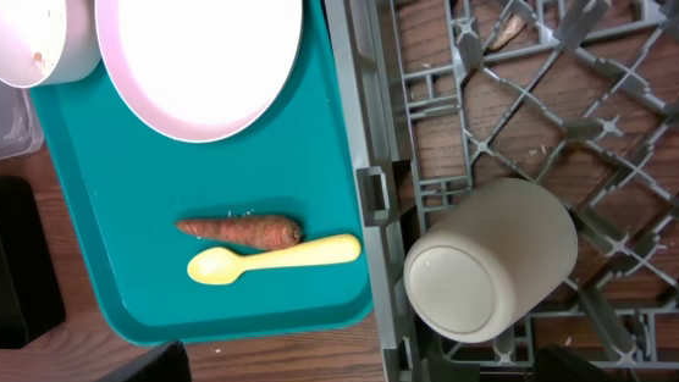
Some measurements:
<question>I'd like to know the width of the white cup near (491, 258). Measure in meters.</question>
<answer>Width-wise, the white cup near (491, 258) comes in at 0.057 m.</answer>
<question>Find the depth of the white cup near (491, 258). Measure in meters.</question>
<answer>Looking through the camera, the white cup near (491, 258) is about 0.167 m away.</answer>
